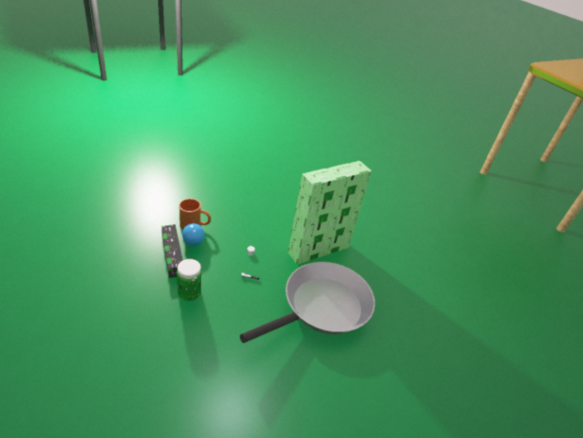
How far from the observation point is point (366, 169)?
1.21m

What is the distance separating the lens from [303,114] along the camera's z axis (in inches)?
82.05

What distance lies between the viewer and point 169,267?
3.839ft

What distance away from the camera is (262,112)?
204.5 cm

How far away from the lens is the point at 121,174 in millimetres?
1526

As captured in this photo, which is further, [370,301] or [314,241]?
[314,241]

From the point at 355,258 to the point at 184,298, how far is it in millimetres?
538

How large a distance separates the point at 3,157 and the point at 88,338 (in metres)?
0.89

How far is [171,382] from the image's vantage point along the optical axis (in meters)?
0.96

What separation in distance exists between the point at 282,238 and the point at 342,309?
1.028 feet

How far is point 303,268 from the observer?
1238 millimetres

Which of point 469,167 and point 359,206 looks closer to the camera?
point 359,206

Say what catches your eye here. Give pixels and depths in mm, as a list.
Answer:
- pan [323,300]: 1204 mm
- mug [191,216]: 1308 mm
- jar [189,280]: 1088 mm
- box [171,249]: 1223 mm

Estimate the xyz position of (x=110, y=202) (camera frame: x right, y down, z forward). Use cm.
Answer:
(-59.4, -5.2, 140.1)

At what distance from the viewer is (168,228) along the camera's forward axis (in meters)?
1.29

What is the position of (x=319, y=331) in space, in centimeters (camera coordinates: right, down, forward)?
(7.1, 28.6, 111.5)

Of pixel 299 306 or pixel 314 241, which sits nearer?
pixel 299 306

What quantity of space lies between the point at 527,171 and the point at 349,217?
3.567ft
